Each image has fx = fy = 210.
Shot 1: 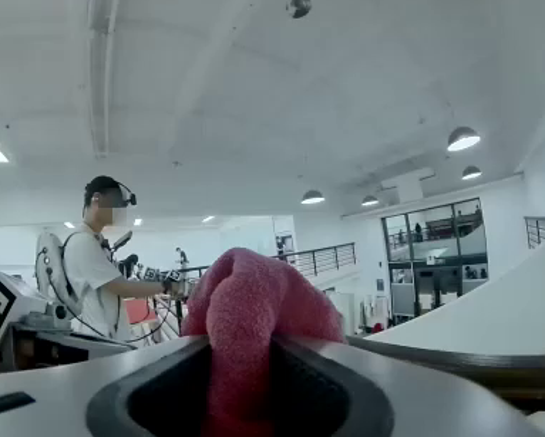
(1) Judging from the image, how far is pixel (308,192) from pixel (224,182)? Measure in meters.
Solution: The distance is about 2.06 metres.
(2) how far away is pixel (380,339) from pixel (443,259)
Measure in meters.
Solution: Roughly 6.79 metres.
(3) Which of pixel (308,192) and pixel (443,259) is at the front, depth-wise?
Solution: Pixel (308,192) sits closer.
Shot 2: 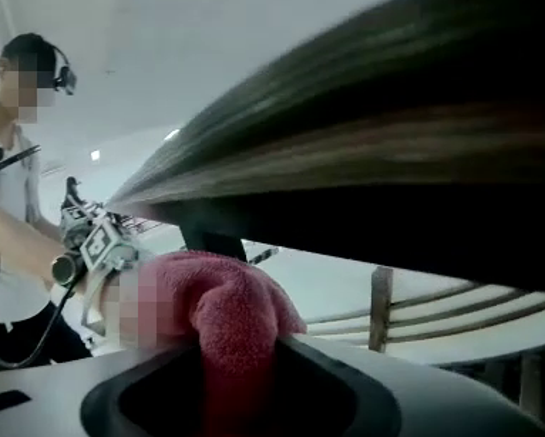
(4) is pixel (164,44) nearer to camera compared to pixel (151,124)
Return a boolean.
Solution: true
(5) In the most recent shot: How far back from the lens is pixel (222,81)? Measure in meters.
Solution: 4.55 metres.
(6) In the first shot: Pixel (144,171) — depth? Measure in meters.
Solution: Roughly 4.09 metres from the viewpoint.
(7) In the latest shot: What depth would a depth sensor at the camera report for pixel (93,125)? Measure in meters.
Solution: Maybe 3.14 metres.
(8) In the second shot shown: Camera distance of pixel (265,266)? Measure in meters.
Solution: Its depth is about 3.16 metres.
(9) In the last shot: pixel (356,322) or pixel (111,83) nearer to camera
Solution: Pixel (356,322) is closer.
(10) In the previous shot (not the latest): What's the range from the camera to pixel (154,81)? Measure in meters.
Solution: I'd say 2.54 metres.
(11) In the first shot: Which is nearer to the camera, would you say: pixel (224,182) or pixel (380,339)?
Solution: Pretty sure it's pixel (380,339).
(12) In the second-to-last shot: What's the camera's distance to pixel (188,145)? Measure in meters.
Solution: I'd say 4.33 metres.
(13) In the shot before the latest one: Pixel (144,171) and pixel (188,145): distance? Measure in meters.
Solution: That's roughly 1.10 metres.
